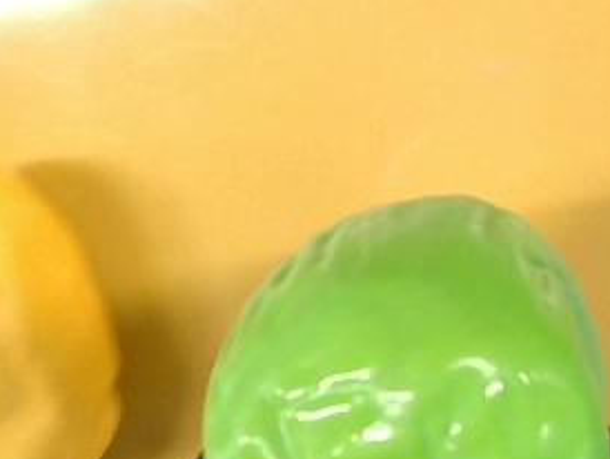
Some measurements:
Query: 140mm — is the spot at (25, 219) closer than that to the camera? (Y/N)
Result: N
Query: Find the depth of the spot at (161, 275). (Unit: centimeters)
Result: It's about 25.8cm away.
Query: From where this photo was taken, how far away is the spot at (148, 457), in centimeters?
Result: 27.0cm from the camera.
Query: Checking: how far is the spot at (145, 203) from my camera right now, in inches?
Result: The camera is 10.0in from the spot at (145, 203).
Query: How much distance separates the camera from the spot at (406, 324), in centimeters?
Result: The spot at (406, 324) sits about 11.8cm away.
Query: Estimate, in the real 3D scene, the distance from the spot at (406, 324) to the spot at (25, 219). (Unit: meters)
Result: Around 0.127m.
